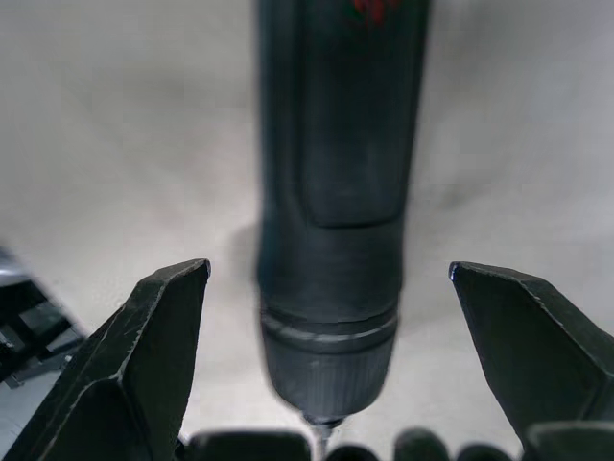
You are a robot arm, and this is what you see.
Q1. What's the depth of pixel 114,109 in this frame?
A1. approx. 3.9 in

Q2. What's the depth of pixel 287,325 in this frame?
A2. approx. 3.7 in

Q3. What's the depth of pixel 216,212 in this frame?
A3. approx. 4.3 in

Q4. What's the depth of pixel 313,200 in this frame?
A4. approx. 3.2 in

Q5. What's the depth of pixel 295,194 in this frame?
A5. approx. 3.2 in

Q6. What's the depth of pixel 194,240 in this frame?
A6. approx. 4.5 in

